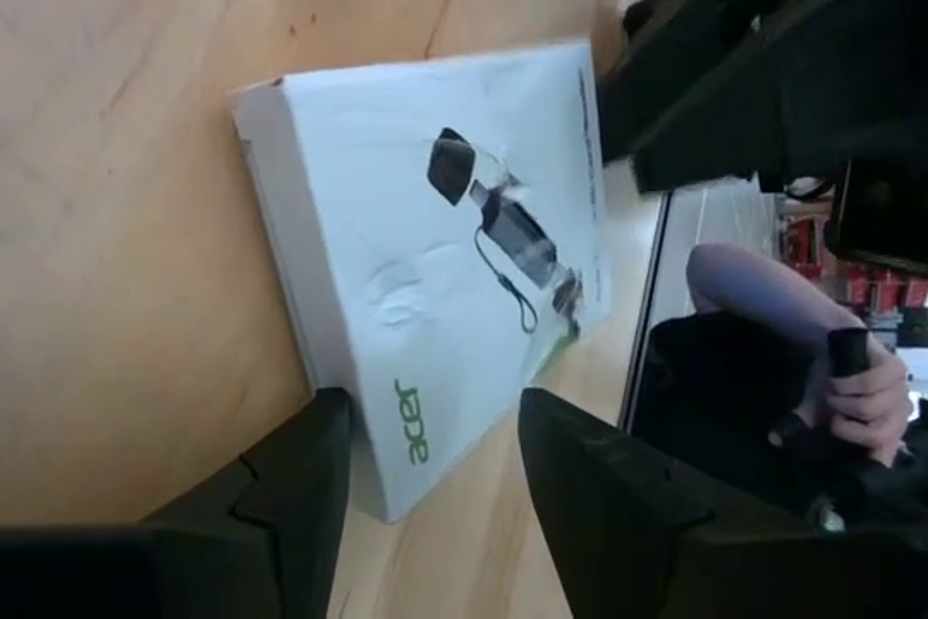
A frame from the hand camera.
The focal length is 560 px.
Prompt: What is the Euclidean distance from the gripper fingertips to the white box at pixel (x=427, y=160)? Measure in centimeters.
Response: 4.8cm

